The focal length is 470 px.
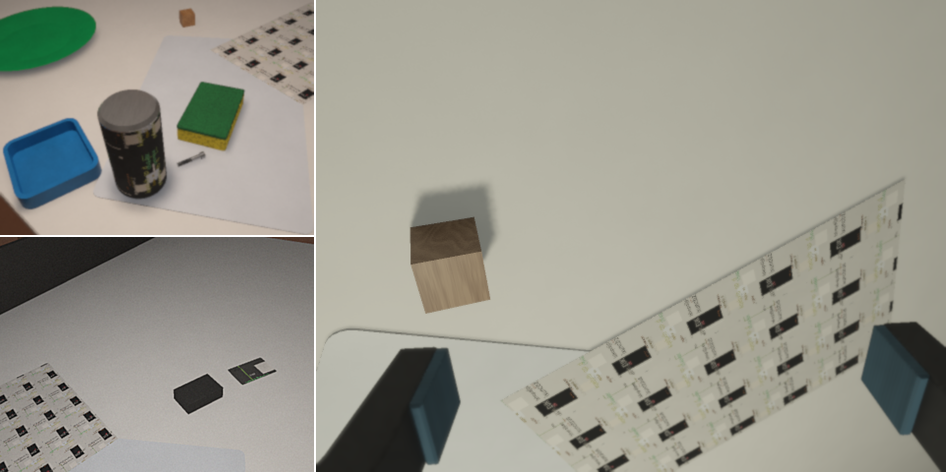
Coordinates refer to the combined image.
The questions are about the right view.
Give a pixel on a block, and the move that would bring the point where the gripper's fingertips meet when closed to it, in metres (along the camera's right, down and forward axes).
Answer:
(447, 265), offset (-0.081, -0.015, 0.093)

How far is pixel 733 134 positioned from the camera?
242 mm

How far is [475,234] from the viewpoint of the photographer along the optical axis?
0.204m

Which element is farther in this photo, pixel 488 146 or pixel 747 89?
pixel 747 89

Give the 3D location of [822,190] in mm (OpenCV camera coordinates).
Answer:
(118, -28, 291)

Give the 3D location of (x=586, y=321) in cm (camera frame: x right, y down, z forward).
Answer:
(-2.7, 5.0, 28.0)

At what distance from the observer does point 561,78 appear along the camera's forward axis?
19.4 centimetres

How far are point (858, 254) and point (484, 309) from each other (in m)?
0.262

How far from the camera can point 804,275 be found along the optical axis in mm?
333

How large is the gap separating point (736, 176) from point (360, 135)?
0.179 metres

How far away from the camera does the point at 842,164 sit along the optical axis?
0.284m

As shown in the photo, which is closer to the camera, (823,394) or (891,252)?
(891,252)

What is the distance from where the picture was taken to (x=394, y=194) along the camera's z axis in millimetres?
195

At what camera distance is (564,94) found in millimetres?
198

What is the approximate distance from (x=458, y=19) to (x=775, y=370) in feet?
1.137

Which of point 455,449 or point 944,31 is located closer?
point 944,31

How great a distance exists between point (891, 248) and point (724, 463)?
0.868 ft

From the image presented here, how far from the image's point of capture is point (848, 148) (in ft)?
0.914
